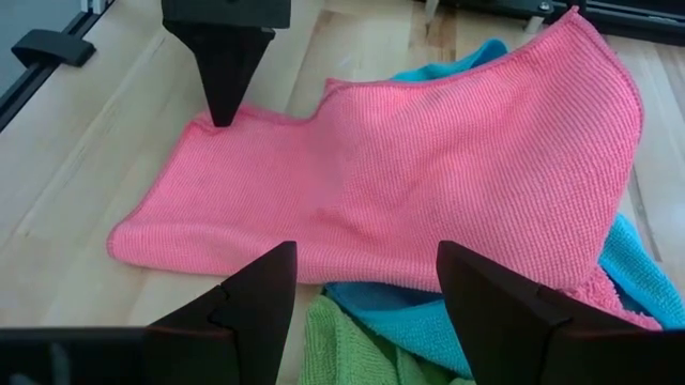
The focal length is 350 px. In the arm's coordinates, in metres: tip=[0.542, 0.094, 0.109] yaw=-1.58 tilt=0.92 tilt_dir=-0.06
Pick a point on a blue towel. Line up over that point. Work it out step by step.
Blue towel: at (400, 311)
Spot straight below the gripper: (350, 314)
Gap right in the picture: about 0.025 m
Gap up in the picture: about 0.000 m
Picture right, in the arm's axes = (cos(yaw), sin(yaw)) = (cos(-1.58), sin(-1.58)) = (-0.009, -1.000)
Picture up, in the arm's axes = (-sin(yaw), cos(yaw)) = (1.000, -0.009)
Move = gap right * picture right + gap up * picture up = 0.025 * (-0.009, -1.000) + 0.000 * (1.000, -0.009) = (0.000, -0.025) m
Target = tip + move = (0.542, 0.094) + (0.000, -0.025) = (0.542, 0.069) m
Length of the move = sqrt(0.000^2 + (-0.025)^2) = 0.025 m
Lined up before the move (within 0.02 m)? 0.025 >= 0.02, so no
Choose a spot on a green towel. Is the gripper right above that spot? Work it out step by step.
Green towel: at (353, 357)
Spot straight below the gripper: (350, 314)
Gap right in the picture: about 0.001 m
Gap up in the picture: about -0.021 m
Picture right, in the arm's axes = (cos(yaw), sin(yaw)) = (cos(-1.58), sin(-1.58)) = (-0.009, -1.000)
Picture up, in the arm's axes = (-sin(yaw), cos(yaw)) = (1.000, -0.009)
Move = gap right * picture right + gap up * picture up = 0.001 * (-0.009, -1.000) + (-0.021) * (1.000, -0.009) = (-0.021, -0.001) m
Target = tip + move = (0.542, 0.094) + (-0.021, -0.001) = (0.521, 0.093) m
Length of the move = sqrt((-0.021)^2 + (-0.001)^2) = 0.021 m
Lined up (within 0.02 m)? 0.021 >= 0.02, so no
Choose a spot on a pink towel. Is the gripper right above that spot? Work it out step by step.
Pink towel: at (476, 158)
Spot straight below the gripper: (350, 314)
Gap right in the picture: about 0.065 m
Gap up in the picture: about 0.071 m
Picture right, in the arm's axes = (cos(yaw), sin(yaw)) = (cos(-1.58), sin(-1.58)) = (-0.009, -1.000)
Picture up, in the arm's axes = (-sin(yaw), cos(yaw)) = (1.000, -0.009)
Move = gap right * picture right + gap up * picture up = 0.065 * (-0.009, -1.000) + 0.071 * (1.000, -0.009) = (0.070, -0.066) m
Target = tip + move = (0.542, 0.094) + (0.070, -0.066) = (0.612, 0.028) m
Length of the move = sqrt(0.070^2 + (-0.066)^2) = 0.096 m
Lined up (within 0.02 m)? 0.096 >= 0.02, so no
